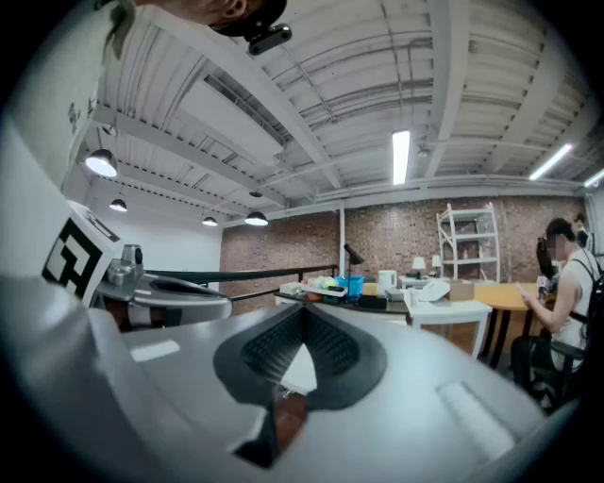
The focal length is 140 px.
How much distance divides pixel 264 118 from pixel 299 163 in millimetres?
1153

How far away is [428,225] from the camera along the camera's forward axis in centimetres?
233.0

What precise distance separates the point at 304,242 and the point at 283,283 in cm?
134.3

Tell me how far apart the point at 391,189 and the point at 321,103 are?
6.918 ft

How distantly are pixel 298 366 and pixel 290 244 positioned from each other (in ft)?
12.102

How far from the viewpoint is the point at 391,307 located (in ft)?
2.895

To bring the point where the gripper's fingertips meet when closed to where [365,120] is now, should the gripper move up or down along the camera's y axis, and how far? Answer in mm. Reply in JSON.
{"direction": "up", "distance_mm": 1639}

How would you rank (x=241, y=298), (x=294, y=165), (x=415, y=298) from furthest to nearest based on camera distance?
1. (x=294, y=165)
2. (x=241, y=298)
3. (x=415, y=298)

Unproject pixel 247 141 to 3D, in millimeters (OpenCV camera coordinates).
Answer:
(-767, -1270, 1653)

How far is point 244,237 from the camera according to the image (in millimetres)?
5182

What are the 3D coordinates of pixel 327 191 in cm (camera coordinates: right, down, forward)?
(59.0, -114.4, 354.9)

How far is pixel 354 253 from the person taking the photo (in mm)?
1171

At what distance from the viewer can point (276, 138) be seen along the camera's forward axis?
1797 millimetres

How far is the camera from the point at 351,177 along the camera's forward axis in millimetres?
3000

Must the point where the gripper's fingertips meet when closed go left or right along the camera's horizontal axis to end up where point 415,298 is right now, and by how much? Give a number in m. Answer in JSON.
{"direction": "right", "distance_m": 0.803}

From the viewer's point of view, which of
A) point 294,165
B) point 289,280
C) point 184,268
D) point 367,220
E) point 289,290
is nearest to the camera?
point 289,290

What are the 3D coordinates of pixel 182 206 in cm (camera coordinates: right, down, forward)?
(-475.7, -114.0, 449.9)

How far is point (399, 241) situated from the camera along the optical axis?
2.616 metres

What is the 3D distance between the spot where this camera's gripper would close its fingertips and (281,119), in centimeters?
192.5

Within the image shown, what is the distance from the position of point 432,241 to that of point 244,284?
18.351ft

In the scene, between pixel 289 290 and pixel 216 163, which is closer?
pixel 289 290

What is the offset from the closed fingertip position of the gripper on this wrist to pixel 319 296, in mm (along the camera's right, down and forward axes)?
(139, 480, 1060)

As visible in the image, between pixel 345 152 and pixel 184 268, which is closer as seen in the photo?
pixel 345 152

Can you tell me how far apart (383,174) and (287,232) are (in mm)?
2937

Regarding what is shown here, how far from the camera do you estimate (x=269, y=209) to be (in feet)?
16.046

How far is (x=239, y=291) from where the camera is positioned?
4883 mm

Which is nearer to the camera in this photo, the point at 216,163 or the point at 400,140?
the point at 400,140
